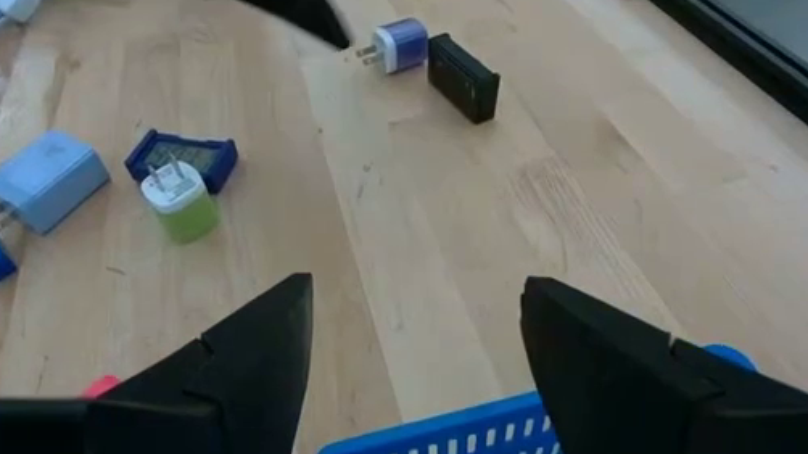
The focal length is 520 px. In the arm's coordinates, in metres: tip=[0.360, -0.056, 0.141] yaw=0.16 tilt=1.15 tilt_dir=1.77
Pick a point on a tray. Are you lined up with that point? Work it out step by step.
Tray: at (443, 451)
Where the gripper would land if lowered straight down: (419, 441)
Gap right in the picture ≈ 0.008 m
Gap up in the picture ≈ 0.001 m
Picture right, in the arm's axes = (cos(yaw), sin(yaw)) = (cos(0.16), sin(0.16)) = (0.987, 0.159)
Picture up, in the arm's axes = (-sin(yaw), cos(yaw)) = (-0.159, 0.987)
Move = gap right · picture right + gap up · picture up = 0.008 · (0.987, 0.159) + 0.001 · (-0.159, 0.987) = (0.008, 0.002) m
New position = tip + move = (0.360, -0.056) + (0.008, 0.002) = (0.368, -0.054) m
Length of the move = √(0.008² + 0.002²) = 0.008 m
Lined up (within 0.02 m)? 0.008 < 0.02, so yes
